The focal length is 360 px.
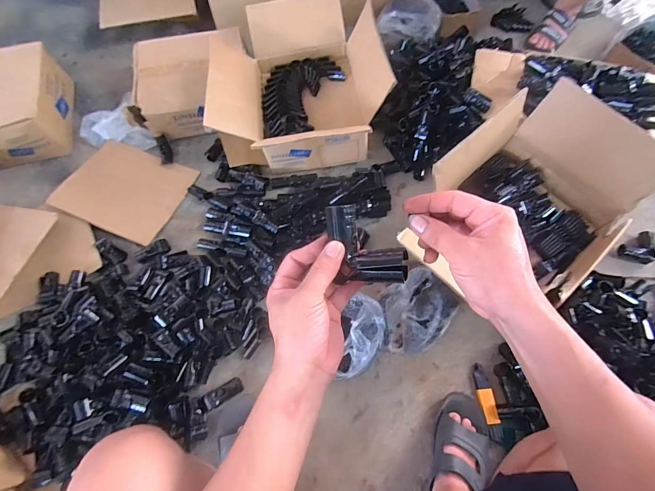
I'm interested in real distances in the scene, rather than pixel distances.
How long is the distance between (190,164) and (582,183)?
1024 mm

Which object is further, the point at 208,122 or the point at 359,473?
the point at 208,122

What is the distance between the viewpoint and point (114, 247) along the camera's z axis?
91.0 centimetres

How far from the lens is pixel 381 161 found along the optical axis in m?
1.045

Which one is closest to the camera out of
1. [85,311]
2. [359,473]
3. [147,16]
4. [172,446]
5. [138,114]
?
[172,446]

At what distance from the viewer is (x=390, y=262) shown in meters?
0.346

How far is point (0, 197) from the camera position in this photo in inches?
39.16

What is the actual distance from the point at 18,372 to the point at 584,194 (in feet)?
4.335

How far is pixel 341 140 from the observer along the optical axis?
927mm

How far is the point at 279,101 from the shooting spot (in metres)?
0.998

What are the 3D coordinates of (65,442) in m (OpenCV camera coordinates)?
(-0.489, 0.369, 0.674)

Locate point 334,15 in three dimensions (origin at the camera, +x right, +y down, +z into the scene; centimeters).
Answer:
(2.2, -66.8, 103.6)

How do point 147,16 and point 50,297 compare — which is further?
point 147,16

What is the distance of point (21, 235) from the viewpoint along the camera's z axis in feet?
2.869

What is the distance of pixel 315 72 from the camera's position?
1.041 metres

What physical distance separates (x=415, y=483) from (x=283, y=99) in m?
0.976

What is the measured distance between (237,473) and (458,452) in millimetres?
534

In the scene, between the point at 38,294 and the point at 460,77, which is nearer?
the point at 38,294

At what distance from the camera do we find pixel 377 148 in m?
1.051

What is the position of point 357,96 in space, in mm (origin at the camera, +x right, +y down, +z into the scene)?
(82, -400, 957)

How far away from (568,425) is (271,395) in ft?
0.828

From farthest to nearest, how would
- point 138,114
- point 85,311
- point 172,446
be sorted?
point 138,114 → point 85,311 → point 172,446

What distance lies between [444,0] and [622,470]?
1.558 m
